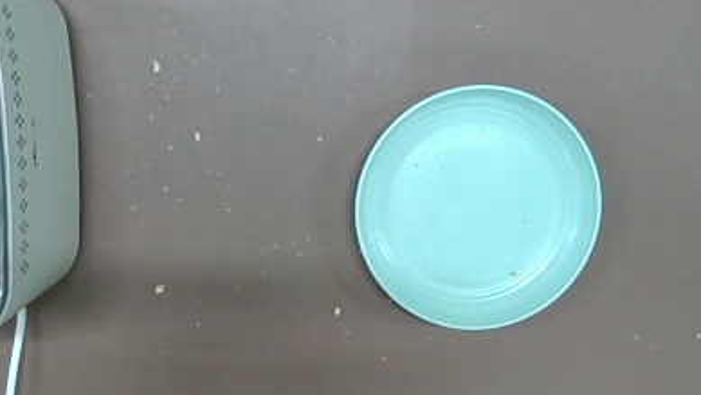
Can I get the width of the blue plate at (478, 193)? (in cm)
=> Around 19.6 cm, I'd say.
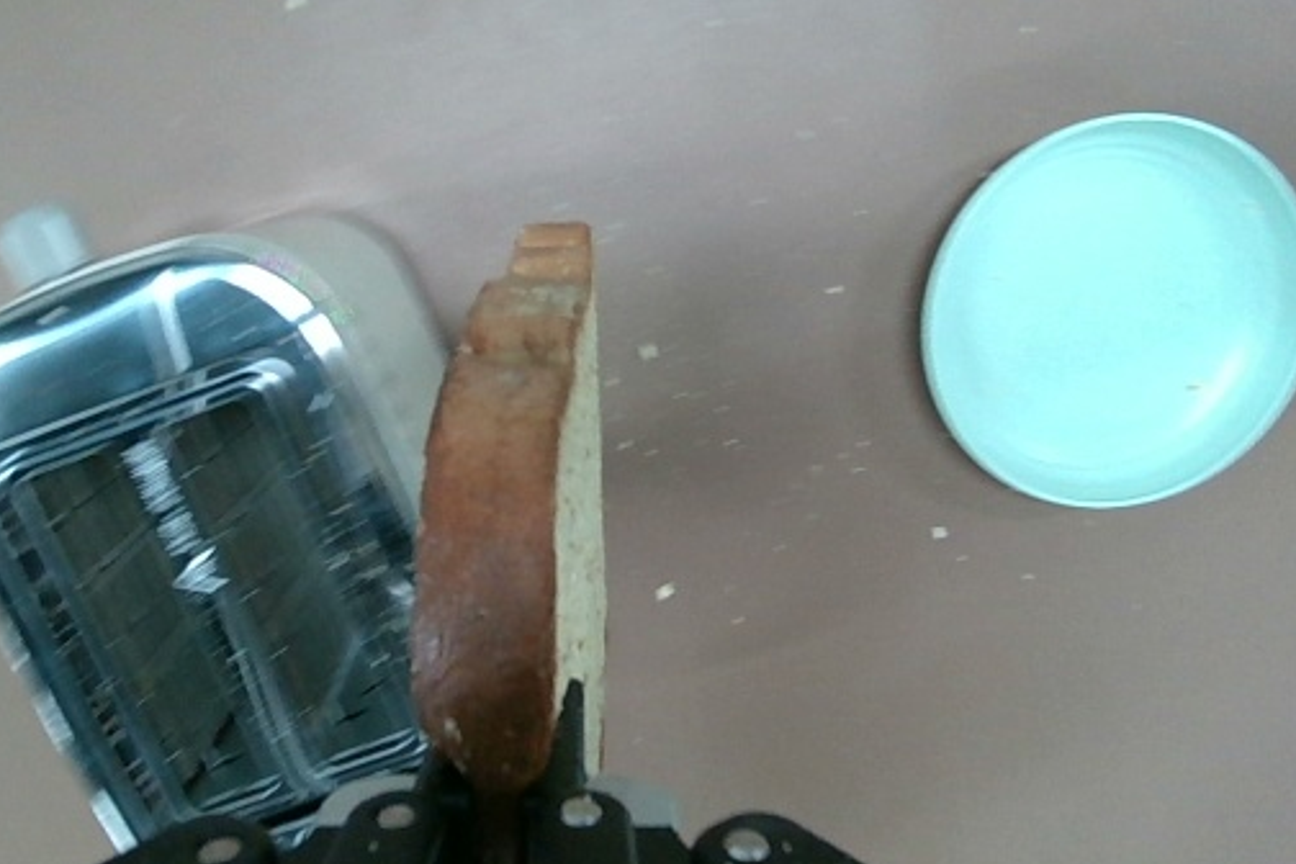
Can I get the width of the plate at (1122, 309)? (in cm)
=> Around 19.8 cm, I'd say.
